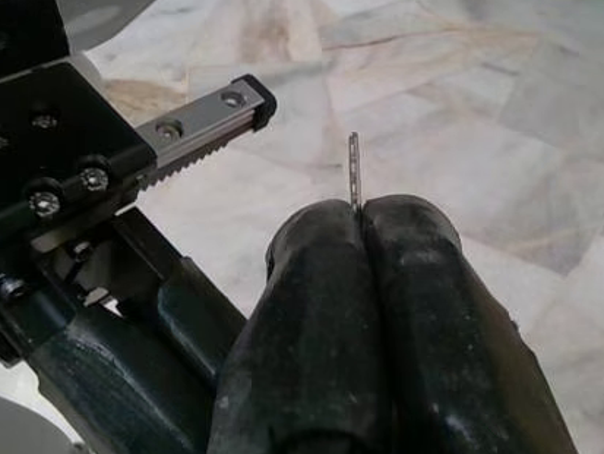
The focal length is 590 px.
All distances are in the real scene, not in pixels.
### Please determine how far apart point (22, 284) and point (141, 251) are.
0.022 m

### what depth is point (9, 240) at
About 0.106 m.

### distance from point (146, 141) to point (3, 188)?
Approximately 0.030 m.

